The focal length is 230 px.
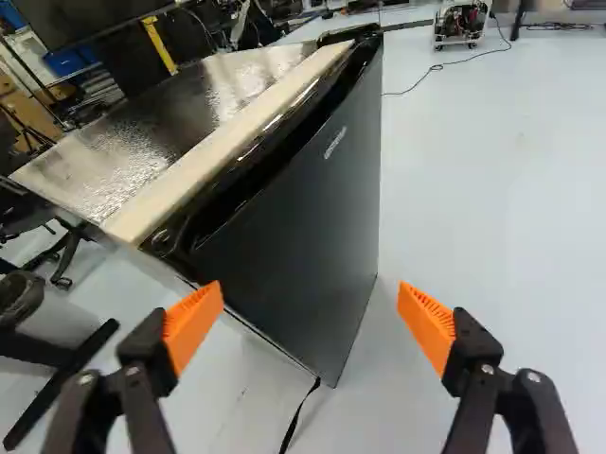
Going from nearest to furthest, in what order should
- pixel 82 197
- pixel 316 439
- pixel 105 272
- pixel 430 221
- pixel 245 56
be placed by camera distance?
pixel 82 197
pixel 245 56
pixel 316 439
pixel 430 221
pixel 105 272

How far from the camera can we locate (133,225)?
6.51 inches

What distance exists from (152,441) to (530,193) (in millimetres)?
1509

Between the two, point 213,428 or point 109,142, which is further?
point 213,428

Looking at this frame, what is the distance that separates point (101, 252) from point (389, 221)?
1803 mm

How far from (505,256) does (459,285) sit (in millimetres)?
237

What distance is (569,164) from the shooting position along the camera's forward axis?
3.742 feet

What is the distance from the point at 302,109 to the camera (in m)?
0.26

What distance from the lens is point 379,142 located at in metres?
0.48

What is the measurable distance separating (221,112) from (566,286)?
1203 mm

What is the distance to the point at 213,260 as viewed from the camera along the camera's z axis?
0.17m

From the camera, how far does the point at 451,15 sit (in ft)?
7.66

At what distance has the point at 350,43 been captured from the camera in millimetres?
351

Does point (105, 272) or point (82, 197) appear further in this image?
point (105, 272)

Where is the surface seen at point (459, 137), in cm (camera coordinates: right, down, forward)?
(94.6, -63.0, 144.0)

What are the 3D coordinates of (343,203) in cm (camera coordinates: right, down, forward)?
(5.3, -5.4, 38.3)

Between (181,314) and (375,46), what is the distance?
0.46 m

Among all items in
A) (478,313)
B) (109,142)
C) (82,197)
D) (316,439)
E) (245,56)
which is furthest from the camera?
(478,313)

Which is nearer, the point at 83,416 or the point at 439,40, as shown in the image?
the point at 83,416

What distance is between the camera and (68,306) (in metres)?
0.97

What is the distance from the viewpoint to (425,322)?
0.14m

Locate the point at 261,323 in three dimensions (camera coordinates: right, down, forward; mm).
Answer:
(-57, 99, 256)

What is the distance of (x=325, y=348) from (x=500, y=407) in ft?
1.45
